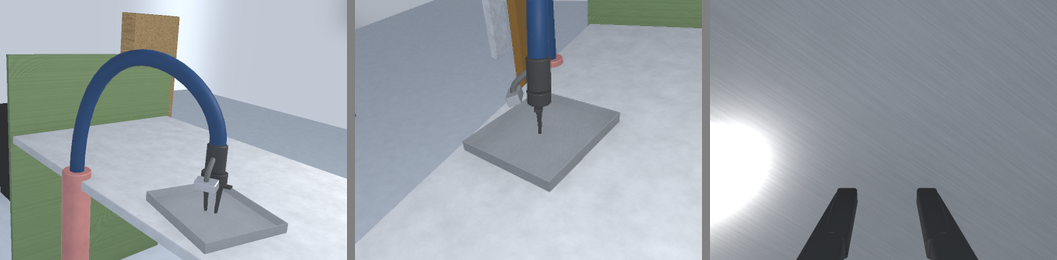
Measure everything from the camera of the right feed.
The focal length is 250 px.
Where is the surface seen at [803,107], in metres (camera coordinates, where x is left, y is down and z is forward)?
(0.030, -0.009, 0.095)

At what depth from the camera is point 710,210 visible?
10.9 cm

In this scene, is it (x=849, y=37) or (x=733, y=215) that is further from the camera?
(x=733, y=215)

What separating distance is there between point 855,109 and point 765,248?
76 mm

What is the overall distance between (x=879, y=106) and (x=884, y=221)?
0.049 meters

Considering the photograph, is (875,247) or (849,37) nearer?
(849,37)

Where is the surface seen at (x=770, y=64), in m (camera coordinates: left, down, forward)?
(0.041, -0.024, 0.091)

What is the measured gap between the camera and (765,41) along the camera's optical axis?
0.292ft

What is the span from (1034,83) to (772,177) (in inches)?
4.17

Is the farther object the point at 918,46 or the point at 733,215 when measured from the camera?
the point at 733,215

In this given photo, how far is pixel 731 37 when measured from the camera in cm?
8.9

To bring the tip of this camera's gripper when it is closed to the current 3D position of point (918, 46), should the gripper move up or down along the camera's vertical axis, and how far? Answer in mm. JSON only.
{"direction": "up", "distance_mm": 53}

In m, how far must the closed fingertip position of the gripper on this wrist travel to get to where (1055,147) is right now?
0.066

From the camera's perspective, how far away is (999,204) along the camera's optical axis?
10.3 centimetres

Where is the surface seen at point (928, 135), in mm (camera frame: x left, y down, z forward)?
(-17, 2, 96)

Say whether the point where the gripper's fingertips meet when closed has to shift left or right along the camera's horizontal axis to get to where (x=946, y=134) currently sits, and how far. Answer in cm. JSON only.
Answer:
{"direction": "right", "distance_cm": 2.3}

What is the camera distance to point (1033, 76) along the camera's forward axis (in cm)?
8.9

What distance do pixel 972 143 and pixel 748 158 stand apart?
0.088 m

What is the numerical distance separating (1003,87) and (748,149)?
0.326 ft

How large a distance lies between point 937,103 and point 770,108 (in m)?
0.063

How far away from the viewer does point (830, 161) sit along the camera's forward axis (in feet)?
0.329

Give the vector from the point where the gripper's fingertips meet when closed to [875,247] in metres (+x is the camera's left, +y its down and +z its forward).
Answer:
(0.005, 0.027, 0.019)

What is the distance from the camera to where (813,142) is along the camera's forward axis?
9.9cm

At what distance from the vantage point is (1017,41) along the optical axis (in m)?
0.086

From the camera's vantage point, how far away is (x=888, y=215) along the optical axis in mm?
106
